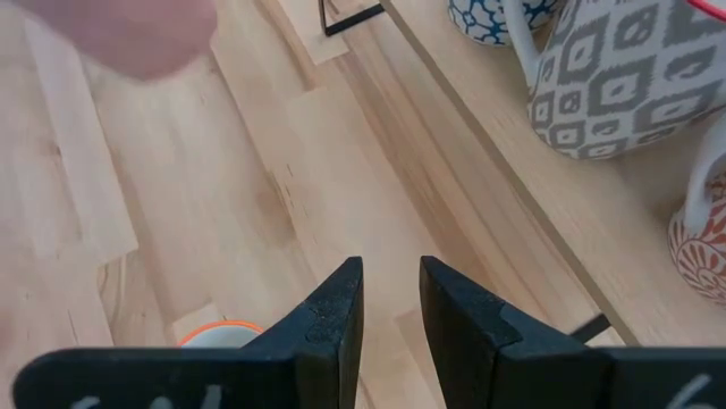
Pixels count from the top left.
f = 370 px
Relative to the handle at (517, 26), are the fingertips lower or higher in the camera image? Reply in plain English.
In the camera image, the fingertips appear lower than the handle at (517, 26).
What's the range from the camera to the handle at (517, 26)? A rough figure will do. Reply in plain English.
The distance between the lens and the handle at (517, 26) is 19 centimeters.
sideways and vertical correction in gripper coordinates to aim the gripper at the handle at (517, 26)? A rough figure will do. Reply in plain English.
To line the gripper up with the handle at (517, 26) in its own frame, it should move 7 centimeters to the right and 8 centimeters up.
